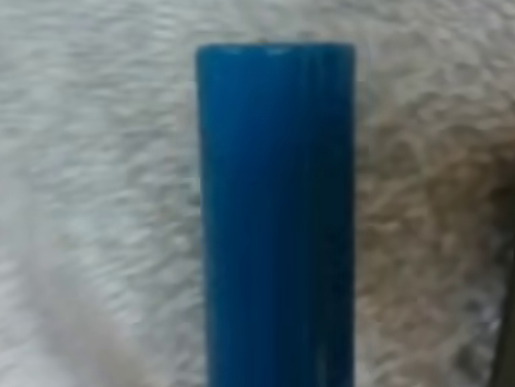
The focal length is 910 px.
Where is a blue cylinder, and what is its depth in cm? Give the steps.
Location: (277, 277)
Edge pixels: (207, 303), (353, 303)
Size in pixels = 353 − 207 = 146 px
Actual size ≈ 1.4 cm
Distance from the camera = focal length × actual size / size in pixels = 910 × 1.4 / 146 = 8.7 cm
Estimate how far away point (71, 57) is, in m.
0.130
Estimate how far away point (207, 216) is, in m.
0.089
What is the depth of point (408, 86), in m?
0.126
